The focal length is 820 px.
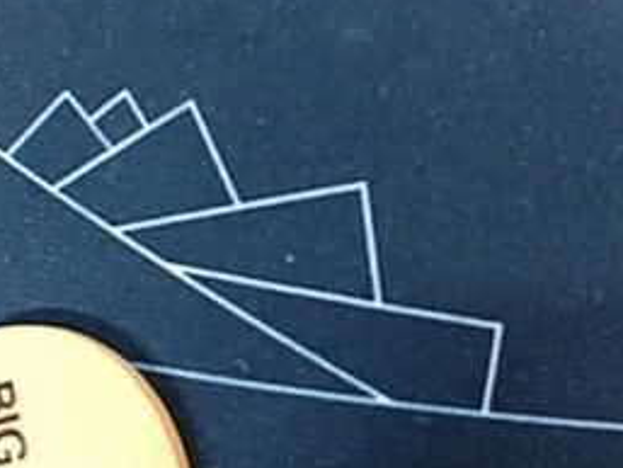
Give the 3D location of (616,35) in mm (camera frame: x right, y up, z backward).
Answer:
(43, 28, -109)

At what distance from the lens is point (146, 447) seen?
0.105m

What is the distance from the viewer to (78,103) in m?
0.123

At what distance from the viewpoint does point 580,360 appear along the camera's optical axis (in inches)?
3.93

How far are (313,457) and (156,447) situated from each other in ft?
0.067

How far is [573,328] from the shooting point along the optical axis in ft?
0.331

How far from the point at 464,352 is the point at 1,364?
0.064 m

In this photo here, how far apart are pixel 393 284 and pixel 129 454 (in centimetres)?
4.2

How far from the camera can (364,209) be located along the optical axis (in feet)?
0.361

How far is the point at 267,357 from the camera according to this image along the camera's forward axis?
10.8 cm

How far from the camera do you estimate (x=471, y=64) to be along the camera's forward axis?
0.368 ft

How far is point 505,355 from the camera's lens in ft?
0.335

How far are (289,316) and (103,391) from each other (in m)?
0.027

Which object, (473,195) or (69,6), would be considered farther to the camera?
(69,6)

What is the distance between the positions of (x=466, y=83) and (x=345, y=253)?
1.14 inches

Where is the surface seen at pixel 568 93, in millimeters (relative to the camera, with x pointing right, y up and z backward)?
(35, 19, -108)

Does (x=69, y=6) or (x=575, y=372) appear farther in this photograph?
(x=69, y=6)

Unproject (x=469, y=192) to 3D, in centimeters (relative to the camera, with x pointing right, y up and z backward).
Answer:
(2.1, 0.5, -10.8)

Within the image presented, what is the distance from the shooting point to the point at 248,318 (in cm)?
11.0

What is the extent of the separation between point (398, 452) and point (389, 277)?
0.074ft

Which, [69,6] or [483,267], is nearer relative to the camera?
[483,267]
